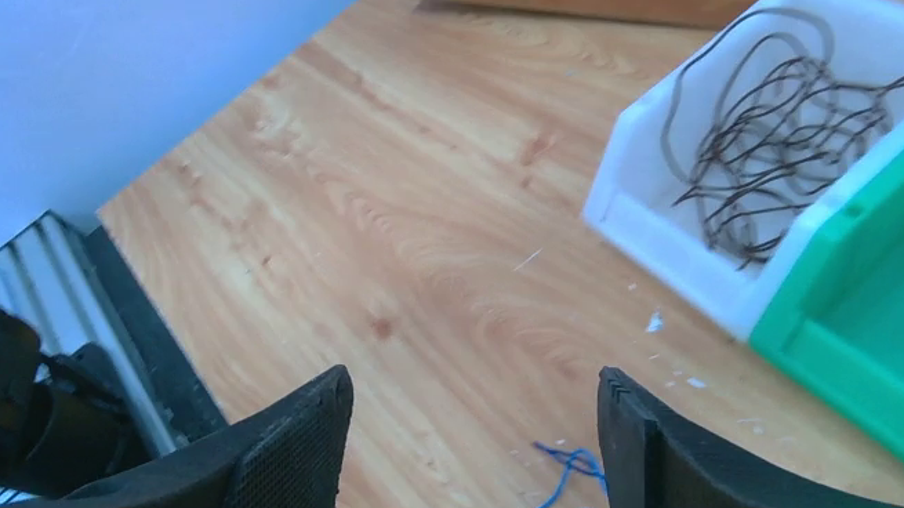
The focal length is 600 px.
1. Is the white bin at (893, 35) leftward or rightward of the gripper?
Right.
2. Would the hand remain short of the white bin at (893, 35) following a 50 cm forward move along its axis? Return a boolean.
False
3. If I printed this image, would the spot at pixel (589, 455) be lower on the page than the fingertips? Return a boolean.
True.
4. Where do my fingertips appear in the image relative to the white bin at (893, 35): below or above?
Below.
